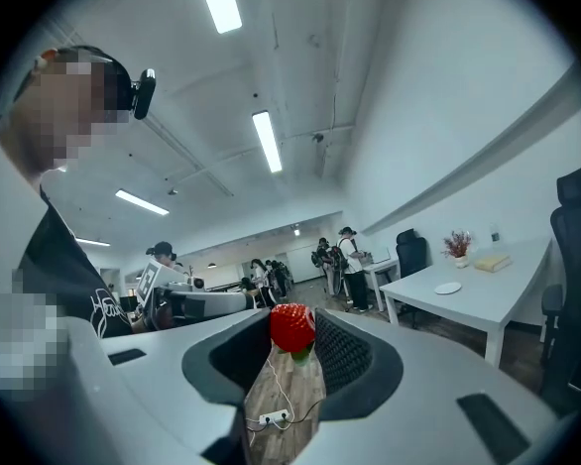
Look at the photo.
<question>Quick one: depth of the spot at (230, 126) (feet)? A rough figure will do.</question>
<answer>6 ft</answer>
<question>Let me check the distance from the spot at (185, 254) to the strawberry at (292, 326). Answer in feet. A rough figure will do.</question>
<answer>15 ft</answer>
<question>Camera distance of the spot at (185, 254) (feet)? A rough figure will do.</question>
<answer>12 ft</answer>
<question>Hey, which is nearer the camera, the spot at (385, 113) or the strawberry at (292, 326)?</question>
<answer>the strawberry at (292, 326)</answer>
<question>From the camera, how far is the spot at (198, 168) (feet)? A rough figure will do.</question>
<answer>8 ft</answer>
